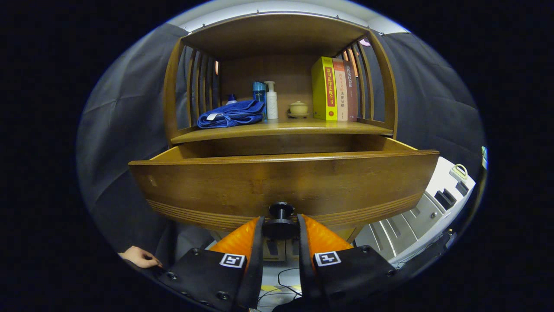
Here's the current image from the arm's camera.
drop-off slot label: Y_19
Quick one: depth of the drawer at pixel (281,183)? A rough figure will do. 16 cm
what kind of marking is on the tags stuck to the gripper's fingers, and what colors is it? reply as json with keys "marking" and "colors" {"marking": "square fiducial-style code", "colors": ["black", "white"]}
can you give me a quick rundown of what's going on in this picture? a gripper with orange and black fingers is up close to the knob of a wooden drawer that's partly open. above it is a wooden shelf holding some blue fabric, a couple of bottles, a little pot and a few upright books. there are dark curtains on the sides and someone's hand shows at the lower left.
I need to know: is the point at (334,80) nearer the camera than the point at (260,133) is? no
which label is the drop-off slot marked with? Y_19
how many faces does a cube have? six faces
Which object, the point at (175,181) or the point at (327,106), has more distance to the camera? the point at (327,106)
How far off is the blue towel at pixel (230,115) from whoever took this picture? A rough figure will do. 35 cm
